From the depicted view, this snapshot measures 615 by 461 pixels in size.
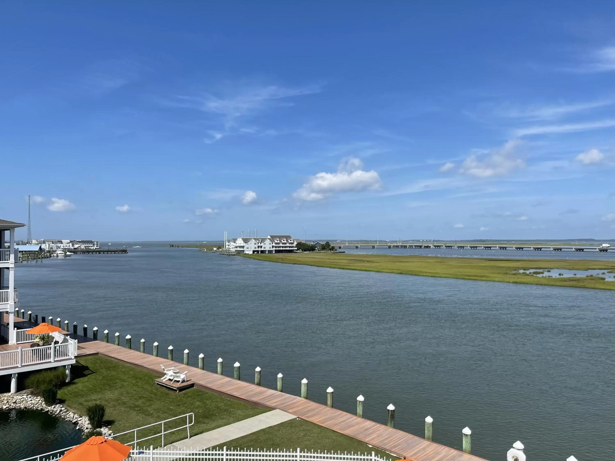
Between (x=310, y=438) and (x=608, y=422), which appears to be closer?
(x=310, y=438)

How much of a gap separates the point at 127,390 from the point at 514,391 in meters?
23.1

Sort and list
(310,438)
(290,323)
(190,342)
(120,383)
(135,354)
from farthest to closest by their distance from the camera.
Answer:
(290,323) → (190,342) → (135,354) → (120,383) → (310,438)

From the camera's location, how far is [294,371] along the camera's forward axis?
29.7m

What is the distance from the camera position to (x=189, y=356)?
33781mm

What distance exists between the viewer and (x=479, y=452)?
19219 millimetres

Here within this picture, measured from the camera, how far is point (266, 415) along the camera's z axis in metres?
19.7

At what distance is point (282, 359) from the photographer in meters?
32.6

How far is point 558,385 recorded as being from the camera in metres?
27.8

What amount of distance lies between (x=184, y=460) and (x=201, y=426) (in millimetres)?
2900

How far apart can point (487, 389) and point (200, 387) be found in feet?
57.9

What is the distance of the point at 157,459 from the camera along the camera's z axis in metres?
15.5

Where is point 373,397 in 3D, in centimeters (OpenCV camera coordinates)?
(394, 1000, 2542)

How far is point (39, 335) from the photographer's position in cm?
2877

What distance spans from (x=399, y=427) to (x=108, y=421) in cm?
1416

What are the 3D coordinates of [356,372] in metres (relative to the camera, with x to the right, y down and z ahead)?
(3.47, 9.98, 29.92)

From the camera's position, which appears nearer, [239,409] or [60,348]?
[239,409]

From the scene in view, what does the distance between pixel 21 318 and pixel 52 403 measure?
2812cm

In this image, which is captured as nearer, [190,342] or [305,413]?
[305,413]

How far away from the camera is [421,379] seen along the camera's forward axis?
93.9ft

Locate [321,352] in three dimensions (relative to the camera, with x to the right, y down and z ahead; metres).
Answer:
(1.17, 9.94, 34.59)

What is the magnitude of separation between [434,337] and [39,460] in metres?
31.5

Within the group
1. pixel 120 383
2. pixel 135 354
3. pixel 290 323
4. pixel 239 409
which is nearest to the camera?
pixel 239 409
